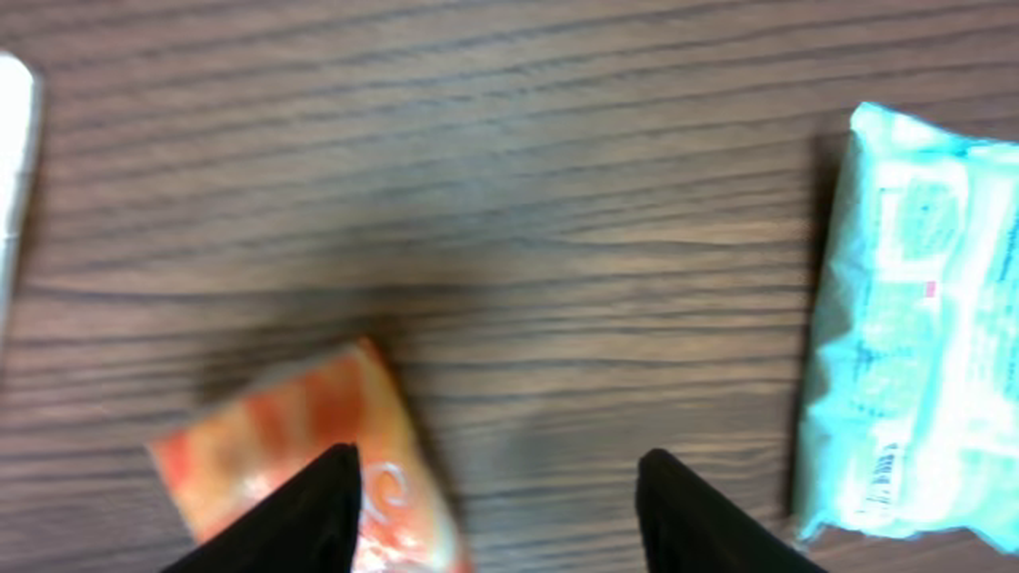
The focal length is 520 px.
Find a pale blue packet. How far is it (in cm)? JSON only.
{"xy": [908, 459], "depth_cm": 14.6}
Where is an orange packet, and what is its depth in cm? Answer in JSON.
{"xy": [234, 454], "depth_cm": 11.3}
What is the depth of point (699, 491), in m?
0.074
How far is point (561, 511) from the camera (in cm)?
15.4
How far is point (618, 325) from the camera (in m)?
0.154
